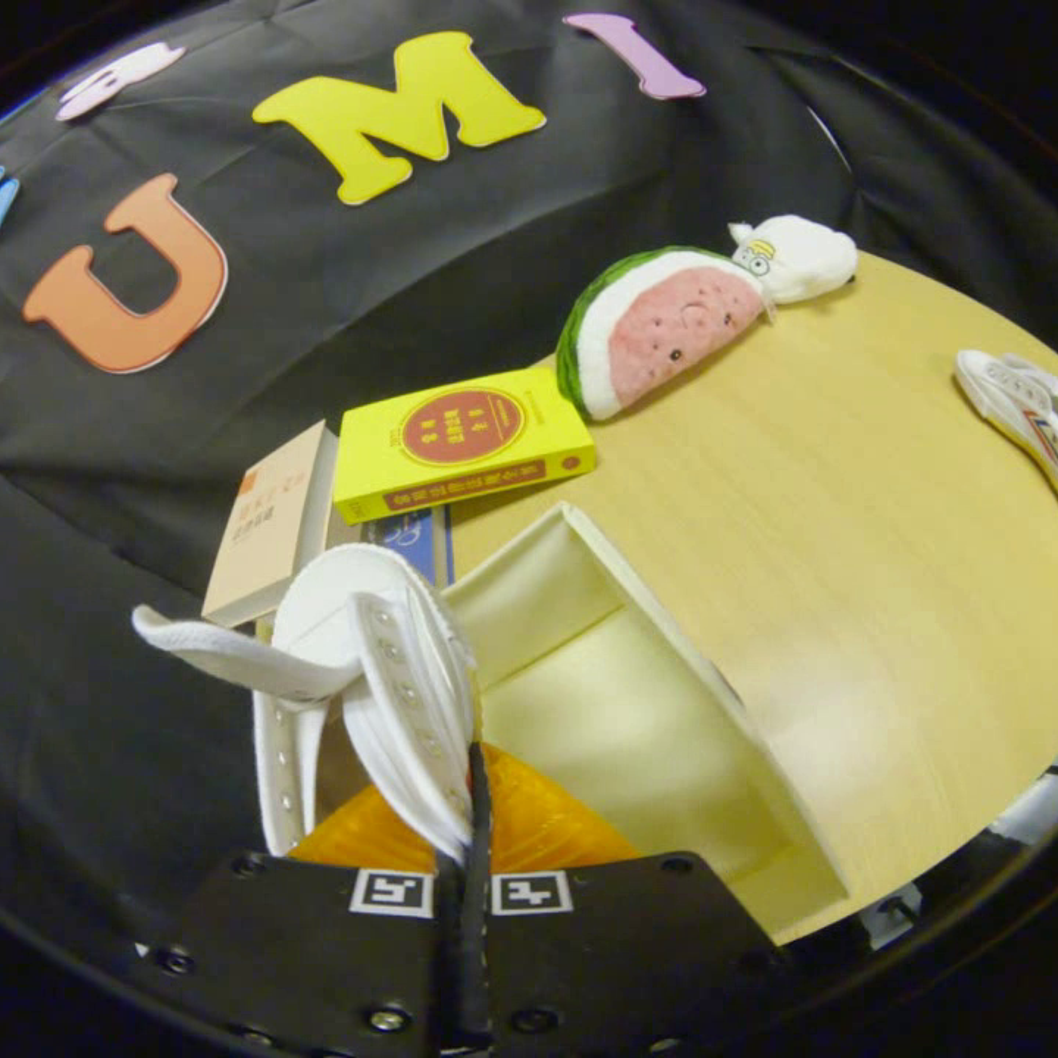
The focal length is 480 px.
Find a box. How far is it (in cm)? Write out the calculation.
Location: (487, 435)
Endpoints: (337, 468), (579, 414)
Span in pixels = sqrt((579 - 337)^2 + (468 - 414)^2) = 248 px
Real span ≈ 26.6 cm
Depth = focal length * real span / span in pixels = 480 * 26.6 / 248 = 51.5 cm
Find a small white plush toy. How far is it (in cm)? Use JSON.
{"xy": [794, 252], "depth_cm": 37.7}
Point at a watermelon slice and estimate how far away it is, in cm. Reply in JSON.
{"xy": [670, 303], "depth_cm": 40.7}
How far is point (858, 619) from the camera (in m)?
0.265
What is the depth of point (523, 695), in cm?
36.4
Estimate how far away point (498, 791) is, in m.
0.110
